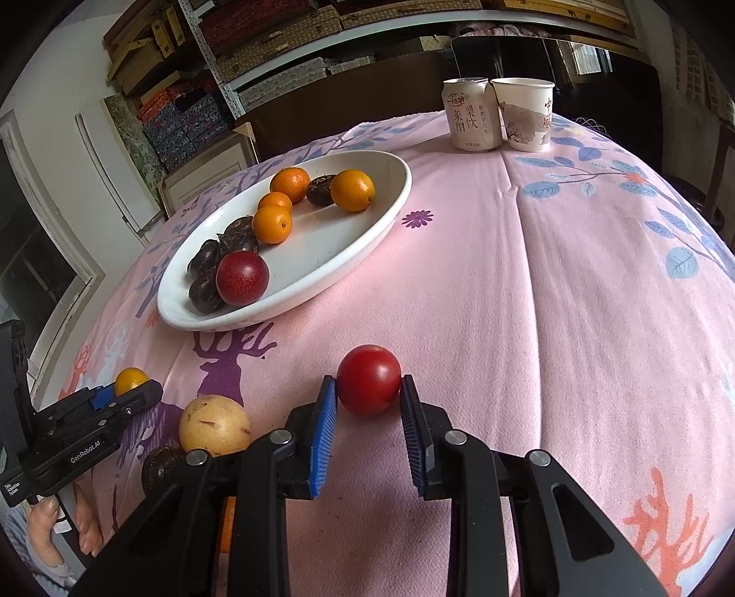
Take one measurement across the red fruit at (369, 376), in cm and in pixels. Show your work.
True size ~ 3.2 cm
Edges: (358, 416), (378, 345)
Size in the image = sqrt((378 - 358)**2 + (416 - 345)**2) = 74 px
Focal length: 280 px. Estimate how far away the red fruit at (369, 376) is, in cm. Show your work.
Distance from the camera = focal length * true size / size in the image = 280 * 3.2 / 74 = 12.1 cm
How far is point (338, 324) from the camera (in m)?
0.168
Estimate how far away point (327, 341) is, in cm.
16.2
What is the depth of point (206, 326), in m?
0.150
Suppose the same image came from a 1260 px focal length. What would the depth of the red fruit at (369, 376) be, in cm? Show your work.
Distance from the camera = focal length * true size / size in the image = 1260 * 3.2 / 74 = 54.5 cm
